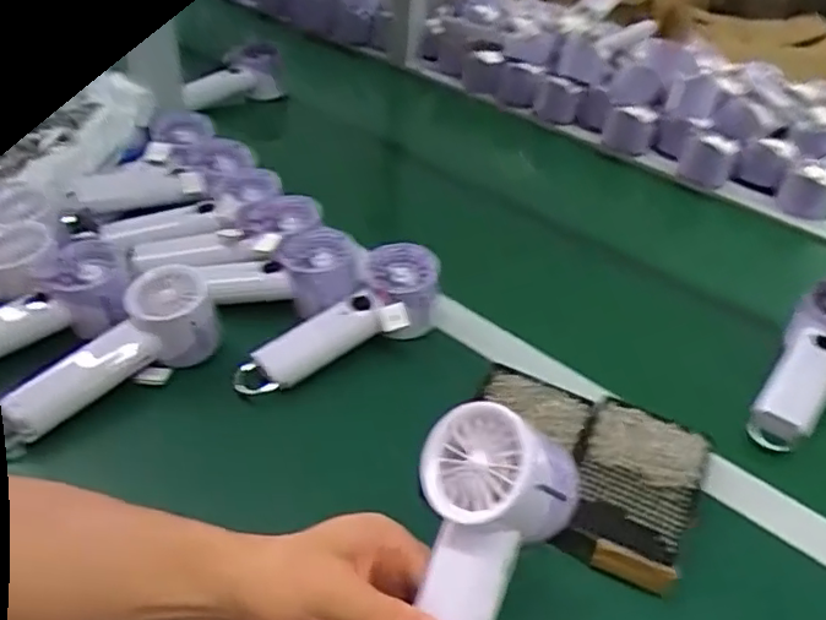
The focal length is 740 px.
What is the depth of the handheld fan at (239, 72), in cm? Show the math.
Endpoints: (183, 86), (281, 72)
Actual span: about 13.6 cm
Apparent span = sqrt((281 - 183)^2 + (86 - 72)^2) = 99 px
Depth = focal length * actual span / apparent span = 740 * 13.6 / 99 = 101.7 cm
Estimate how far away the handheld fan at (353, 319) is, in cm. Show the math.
Endpoints: (234, 372), (438, 292)
Actual span: about 18.8 cm
Apparent span = sqrt((438 - 234)^2 + (372 - 292)^2) = 219 px
Depth = focal length * actual span / apparent span = 740 * 18.8 / 219 = 63.5 cm
